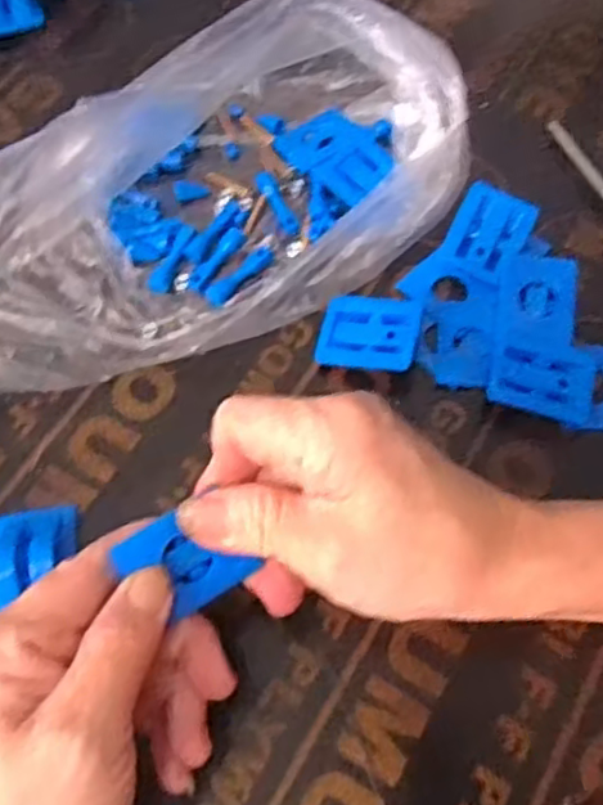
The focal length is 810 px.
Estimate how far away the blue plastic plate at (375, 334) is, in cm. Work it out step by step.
Edges: (317, 334), (421, 334)
Actual size ≈ 4.7 cm
Apparent size = 421 - 317 = 104 px
Depth = focal length × actual size / apparent size = 810 × 4.7 / 104 = 36.6 cm
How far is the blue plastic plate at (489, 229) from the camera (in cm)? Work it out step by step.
Edges: (509, 194), (470, 272)
Actual size ≈ 4.2 cm
Apparent size = √((509 - 470)² + (272 - 194)²) = 87 px
Depth = focal length × actual size / apparent size = 810 × 4.2 / 87 = 39.1 cm
